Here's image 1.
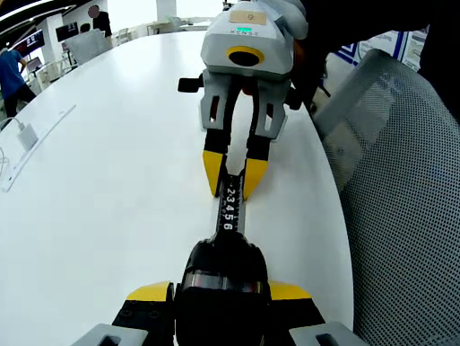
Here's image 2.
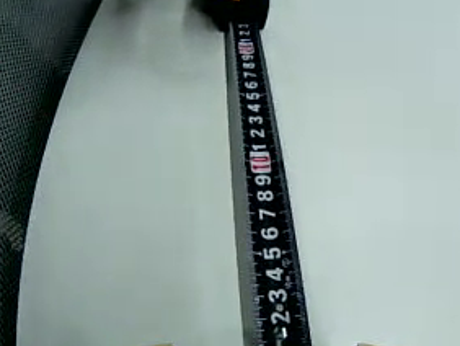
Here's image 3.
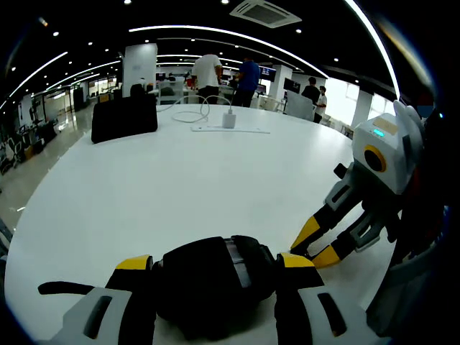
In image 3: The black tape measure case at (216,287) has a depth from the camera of 0.058 m.
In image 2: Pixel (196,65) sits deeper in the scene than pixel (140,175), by 0.046 m.
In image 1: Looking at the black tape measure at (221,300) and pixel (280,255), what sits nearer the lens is the black tape measure at (221,300).
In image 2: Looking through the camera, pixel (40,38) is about 0.257 m away.
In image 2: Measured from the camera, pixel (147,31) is 0.270 m away.
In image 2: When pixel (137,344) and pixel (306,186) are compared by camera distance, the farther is pixel (306,186).
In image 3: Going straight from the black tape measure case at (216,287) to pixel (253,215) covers 0.156 m.
